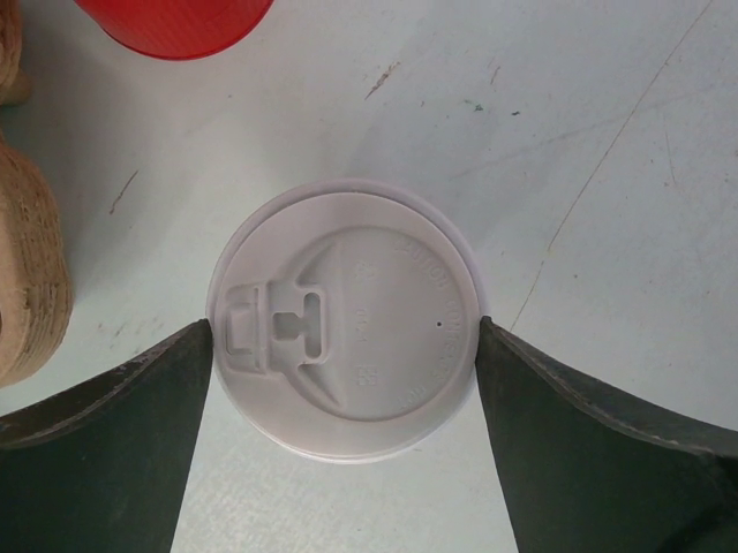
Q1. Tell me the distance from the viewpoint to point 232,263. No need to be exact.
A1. 139 millimeters.

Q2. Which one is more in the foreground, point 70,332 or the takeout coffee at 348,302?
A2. The takeout coffee at 348,302.

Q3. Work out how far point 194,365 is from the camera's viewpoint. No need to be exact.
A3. 127 millimeters.

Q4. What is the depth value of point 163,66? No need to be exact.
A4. 243 millimeters.

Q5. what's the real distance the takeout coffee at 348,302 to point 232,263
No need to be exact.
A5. 35 millimeters.

